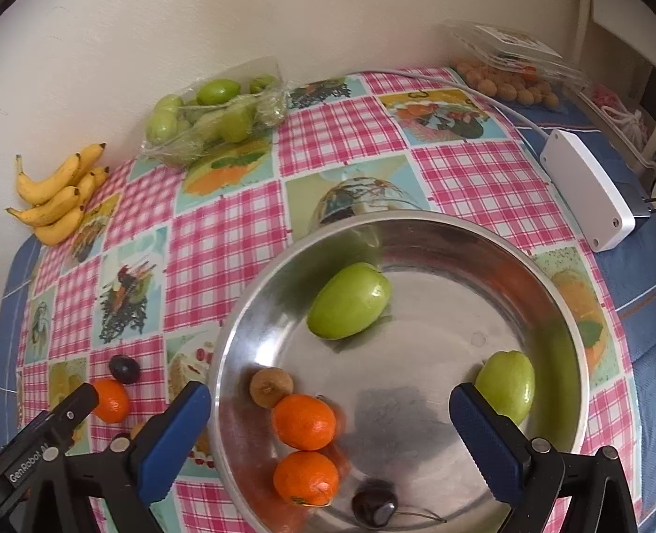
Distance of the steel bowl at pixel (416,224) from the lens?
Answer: Approximately 18.2 cm.
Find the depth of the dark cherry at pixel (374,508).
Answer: Approximately 11.8 cm.
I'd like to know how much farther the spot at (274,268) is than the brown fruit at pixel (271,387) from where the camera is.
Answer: Approximately 2.4 cm.
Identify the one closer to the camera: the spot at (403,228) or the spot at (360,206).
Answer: The spot at (403,228).
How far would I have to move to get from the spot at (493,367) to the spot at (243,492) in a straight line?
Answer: Approximately 16.0 cm.
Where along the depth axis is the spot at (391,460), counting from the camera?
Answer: Approximately 14.4 cm.
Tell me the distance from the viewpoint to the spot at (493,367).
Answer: Approximately 13.3 cm.
